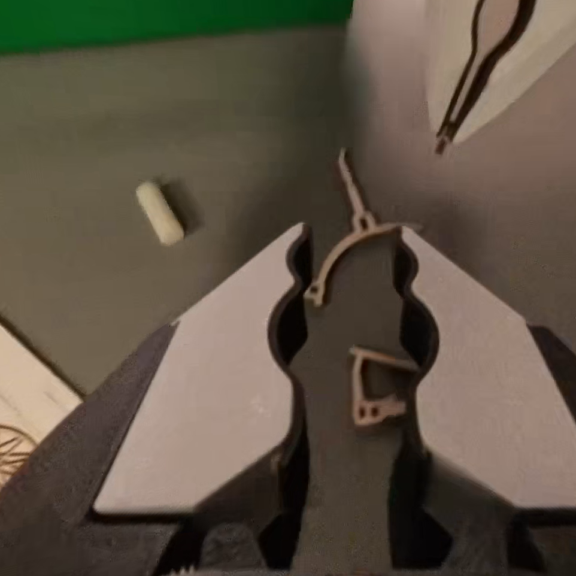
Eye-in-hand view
Which one is less deep in the scene, the surface at <209, 153> or the surface at <49, 378>? surface at <49, 378>
Estimate the extra distance from the camera to the surface at <88, 191> compared with the surface at <472, 101>. Use millimetres. 83
How far away does the surface at <5, 336> sit from the point where this was shot (millimetres)? 193
